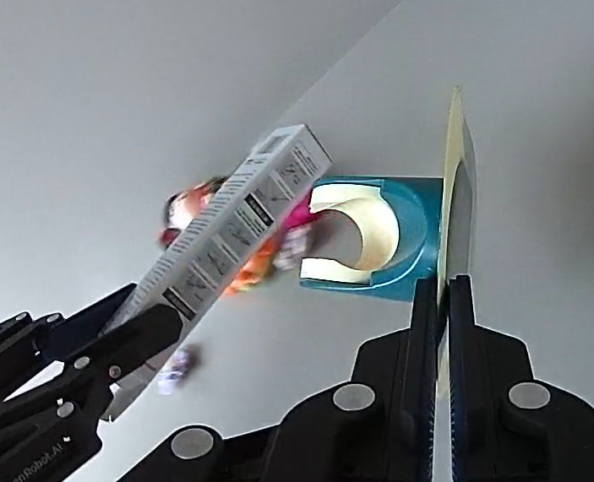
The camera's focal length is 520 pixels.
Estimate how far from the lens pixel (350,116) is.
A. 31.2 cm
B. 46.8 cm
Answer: B. 46.8 cm
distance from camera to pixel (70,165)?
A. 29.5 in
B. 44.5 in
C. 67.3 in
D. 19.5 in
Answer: D. 19.5 in
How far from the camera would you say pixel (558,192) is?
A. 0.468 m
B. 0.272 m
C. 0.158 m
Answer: B. 0.272 m
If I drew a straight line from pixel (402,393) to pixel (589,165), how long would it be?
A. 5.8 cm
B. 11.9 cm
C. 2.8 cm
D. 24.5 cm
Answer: D. 24.5 cm
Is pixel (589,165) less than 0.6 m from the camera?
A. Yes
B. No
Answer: A. Yes
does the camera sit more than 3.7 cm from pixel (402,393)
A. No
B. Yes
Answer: B. Yes
